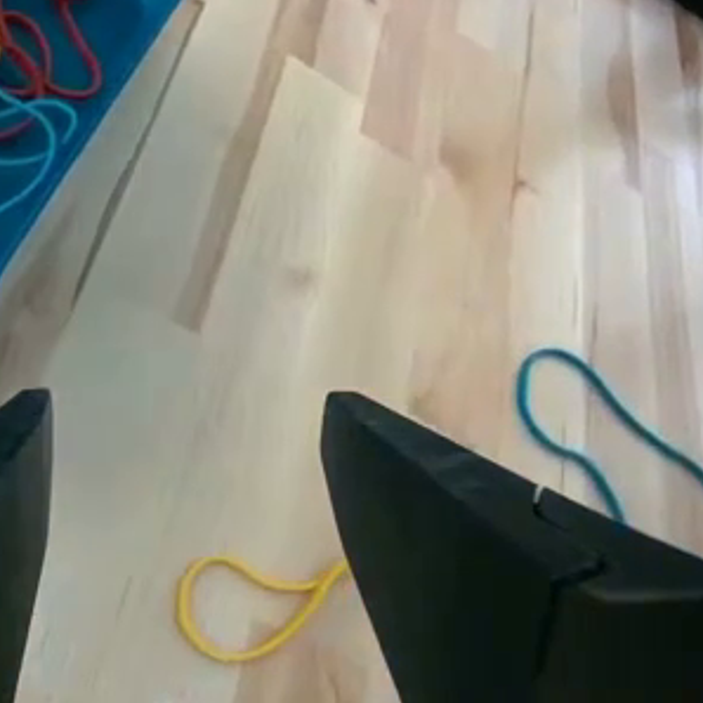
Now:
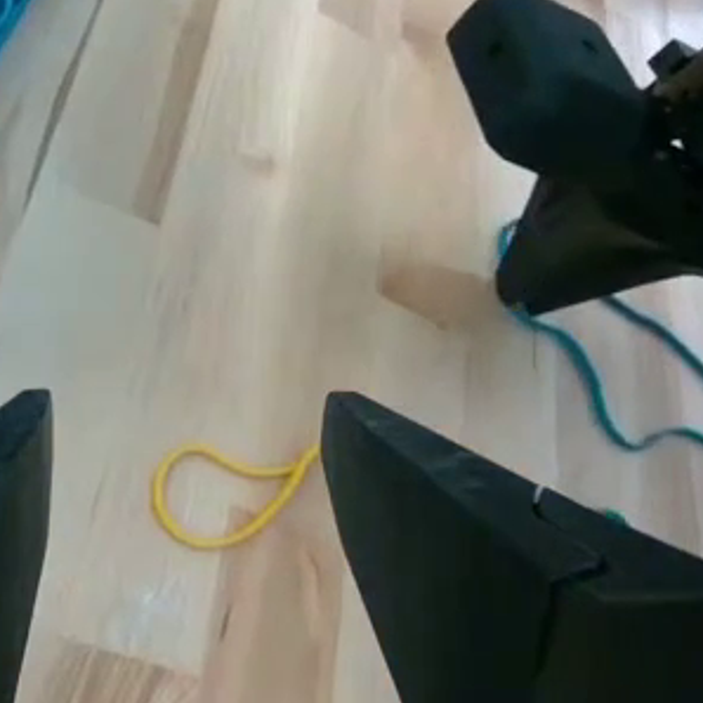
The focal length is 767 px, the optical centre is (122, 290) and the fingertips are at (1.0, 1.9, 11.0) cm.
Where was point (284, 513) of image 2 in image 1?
[306, 629]
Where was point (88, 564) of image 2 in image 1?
[110, 669]
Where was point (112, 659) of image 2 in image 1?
out of view
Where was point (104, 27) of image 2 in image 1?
[156, 142]
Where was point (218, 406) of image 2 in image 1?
[246, 517]
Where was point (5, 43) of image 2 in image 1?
[79, 156]
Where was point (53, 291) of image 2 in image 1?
[93, 393]
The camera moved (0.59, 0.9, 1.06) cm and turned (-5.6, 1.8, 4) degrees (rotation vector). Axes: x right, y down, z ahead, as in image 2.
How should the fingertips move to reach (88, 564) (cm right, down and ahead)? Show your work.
Same point in image 1: (110, 669)
Lens distortion: small
With the camera's turn undone = (110, 669) rotated by (5.6, -1.8, -4) degrees = (110, 581)
Parallax in x = 110 - 88 = 22 px
Pixels from centre = 110 - 122 = -12 px
Depth = (focal length · move right - pixels from centre · move ahead) / parallax = (767 · 0.59 - (-12) · 1.06) / 22 = (452.53 - (-12.72)) / 22 = 465.25 / 22 = 21.1 cm
Right of the camera = (x - centre x) · depth / focal length = (88 - 122) · 21.1 / 767 = -0.9 cm
Down from the camera = (y - centre y) · depth / focal length = (564 - 290) · 21.1 / 767 = 7.5 cm
From the fingertips = (right, down, depth) - fingertips = (-0.9, 7.5, 21.1) - (1.0, 1.9, 11.0) = (-1.9, 5.6, 10.1) cm
Between the fingers? no
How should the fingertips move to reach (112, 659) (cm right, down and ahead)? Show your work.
Same point in image 1: out of view, so can't triangulate
Depth by eye ≈ 20.3 cm
Right of the camera = (x - centre x) · depth / focal length = (112 - 122) · 20.3 / 767 = -0.3 cm
Down from the camera = (y - centre y) · depth / focal length = (659 - 290) · 20.3 / 767 = 9.8 cm
From the fingertips = (right, down, depth) - fingertips = (-0.3, 9.8, 20.3) - (1.0, 1.9, 11.0) = (-1.3, 7.9, 9.3) cm
Between the fingers? no
